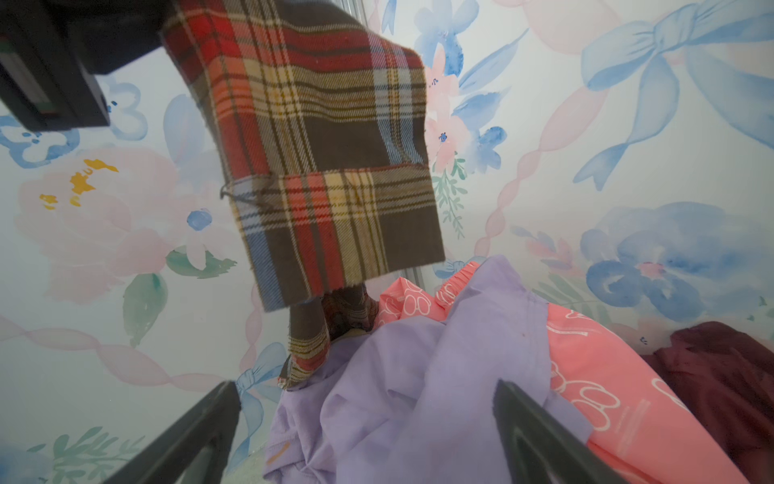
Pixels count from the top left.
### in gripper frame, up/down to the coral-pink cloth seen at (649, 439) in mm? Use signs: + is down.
114

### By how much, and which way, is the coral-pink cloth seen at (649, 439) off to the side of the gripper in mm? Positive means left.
-201

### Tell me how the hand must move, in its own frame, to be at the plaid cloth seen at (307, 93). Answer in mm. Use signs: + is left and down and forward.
[26, -89, 84]

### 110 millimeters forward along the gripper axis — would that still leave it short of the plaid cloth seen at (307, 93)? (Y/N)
N

